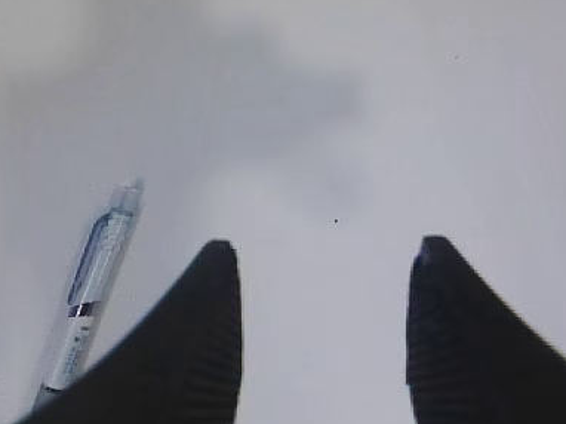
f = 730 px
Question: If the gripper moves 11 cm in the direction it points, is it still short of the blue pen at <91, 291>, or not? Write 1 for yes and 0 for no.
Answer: 1

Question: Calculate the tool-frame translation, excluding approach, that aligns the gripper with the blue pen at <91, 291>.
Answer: left: 10.4 cm; down: 14.4 cm

